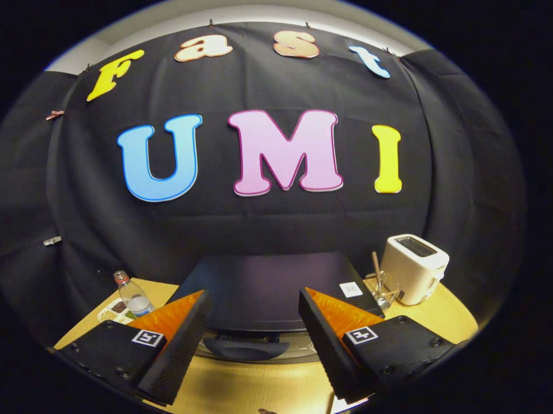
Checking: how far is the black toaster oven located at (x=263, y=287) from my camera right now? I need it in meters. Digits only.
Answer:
0.313
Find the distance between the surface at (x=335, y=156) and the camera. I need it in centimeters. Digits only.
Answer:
55.8
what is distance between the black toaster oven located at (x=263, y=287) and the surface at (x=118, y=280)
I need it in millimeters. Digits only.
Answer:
347
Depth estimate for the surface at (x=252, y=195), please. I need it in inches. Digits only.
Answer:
22.4
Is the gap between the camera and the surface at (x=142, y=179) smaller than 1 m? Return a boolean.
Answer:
True
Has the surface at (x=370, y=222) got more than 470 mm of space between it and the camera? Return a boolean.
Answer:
True
